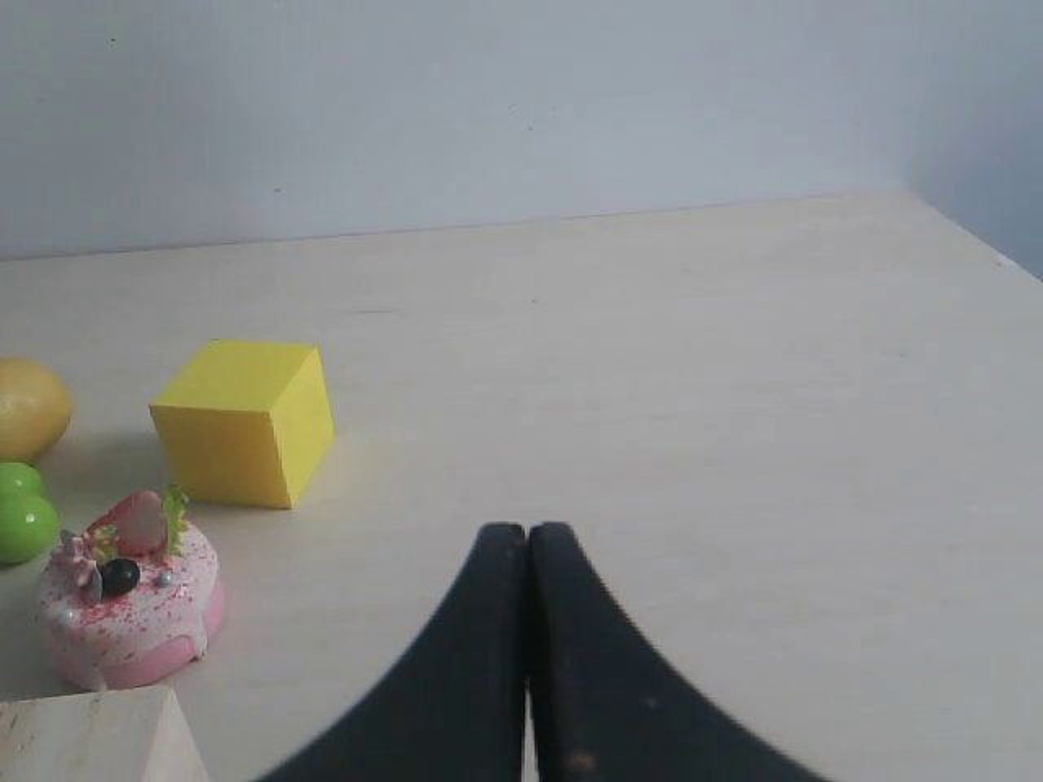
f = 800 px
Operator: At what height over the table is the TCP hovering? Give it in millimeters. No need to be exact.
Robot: about 175 millimeters
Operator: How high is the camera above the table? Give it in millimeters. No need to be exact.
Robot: about 267 millimeters
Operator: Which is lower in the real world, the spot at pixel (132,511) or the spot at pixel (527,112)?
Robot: the spot at pixel (132,511)
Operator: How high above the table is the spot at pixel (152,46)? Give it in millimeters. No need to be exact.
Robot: about 153 millimeters
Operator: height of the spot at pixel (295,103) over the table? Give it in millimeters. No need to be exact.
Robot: about 108 millimeters
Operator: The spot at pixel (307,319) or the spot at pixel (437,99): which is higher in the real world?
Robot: the spot at pixel (437,99)
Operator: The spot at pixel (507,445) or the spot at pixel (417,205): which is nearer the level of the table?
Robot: the spot at pixel (507,445)
